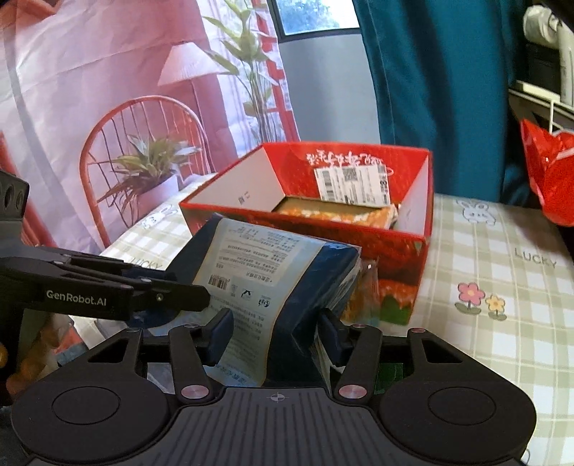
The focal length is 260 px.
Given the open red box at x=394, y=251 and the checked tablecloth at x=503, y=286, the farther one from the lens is the checked tablecloth.
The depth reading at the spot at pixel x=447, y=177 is 18.2 inches.
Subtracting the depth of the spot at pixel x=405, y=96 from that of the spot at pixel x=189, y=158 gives 12.7 inches.
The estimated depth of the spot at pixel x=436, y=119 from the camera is 15.7 inches.
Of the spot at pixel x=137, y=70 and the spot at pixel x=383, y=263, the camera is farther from the spot at pixel x=137, y=70.
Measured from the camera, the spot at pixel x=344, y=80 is 64.4 inches away.
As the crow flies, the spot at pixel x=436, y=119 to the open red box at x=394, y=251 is 14.7 inches.
